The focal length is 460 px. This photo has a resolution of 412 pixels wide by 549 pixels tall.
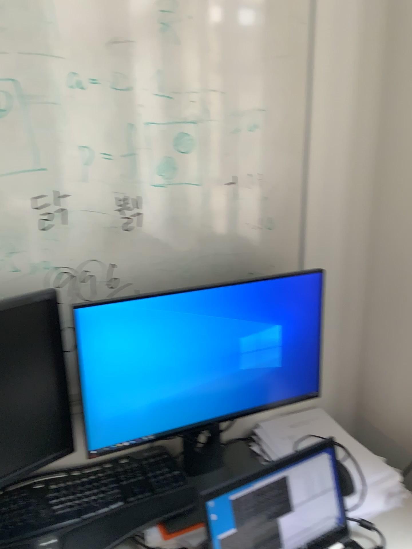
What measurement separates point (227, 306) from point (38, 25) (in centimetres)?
66

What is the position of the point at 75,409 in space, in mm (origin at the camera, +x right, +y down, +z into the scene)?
(-305, 331, 1069)

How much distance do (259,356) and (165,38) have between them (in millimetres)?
715

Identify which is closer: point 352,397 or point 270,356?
point 270,356

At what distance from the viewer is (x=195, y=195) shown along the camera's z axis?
1.06 meters

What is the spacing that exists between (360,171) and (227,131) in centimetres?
43

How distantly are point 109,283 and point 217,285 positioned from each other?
0.85ft

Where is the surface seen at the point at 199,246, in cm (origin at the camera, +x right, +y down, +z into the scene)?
(-1, -5, 110)

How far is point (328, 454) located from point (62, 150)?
34.0 inches

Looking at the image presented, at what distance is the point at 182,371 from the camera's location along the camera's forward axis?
975 millimetres

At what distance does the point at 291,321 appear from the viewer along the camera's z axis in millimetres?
1054

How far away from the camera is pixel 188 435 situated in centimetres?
121

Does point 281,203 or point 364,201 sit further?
point 364,201

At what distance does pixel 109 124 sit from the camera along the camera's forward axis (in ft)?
3.09

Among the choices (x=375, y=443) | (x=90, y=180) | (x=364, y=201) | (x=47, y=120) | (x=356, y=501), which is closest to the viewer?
(x=47, y=120)

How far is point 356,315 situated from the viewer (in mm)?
1383

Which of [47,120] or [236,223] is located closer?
[47,120]

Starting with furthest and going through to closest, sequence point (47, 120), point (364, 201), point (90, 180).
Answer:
point (364, 201) > point (90, 180) > point (47, 120)

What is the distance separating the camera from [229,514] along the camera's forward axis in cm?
86

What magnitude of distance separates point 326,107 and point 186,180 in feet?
1.39

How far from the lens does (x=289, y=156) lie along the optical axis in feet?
3.73

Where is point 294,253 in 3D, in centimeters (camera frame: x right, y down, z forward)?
(24, -4, 122)

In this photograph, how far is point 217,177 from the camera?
107 centimetres
